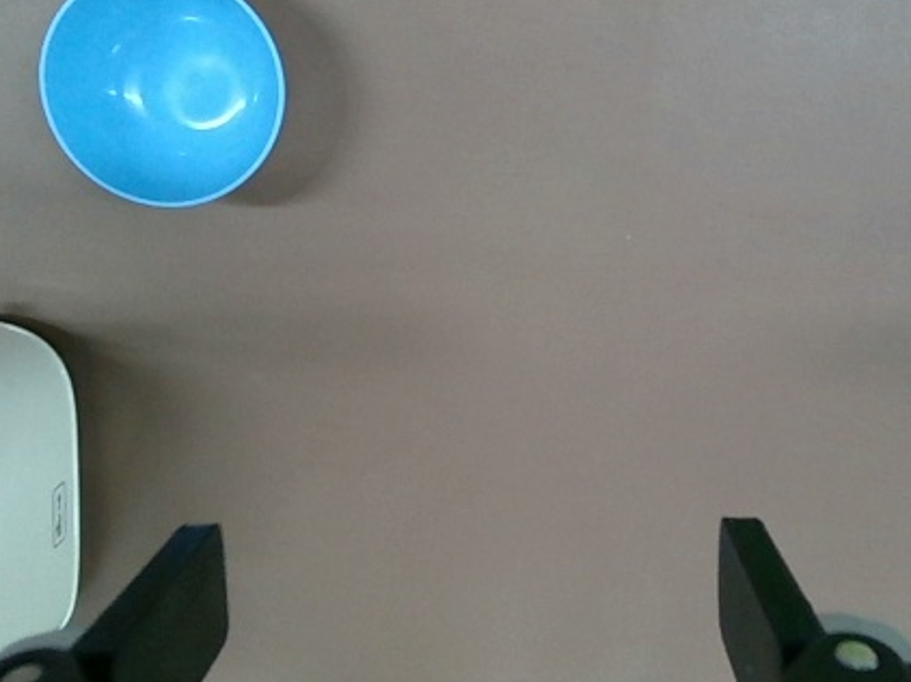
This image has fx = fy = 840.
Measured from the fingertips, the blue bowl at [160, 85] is 42.6 cm away.
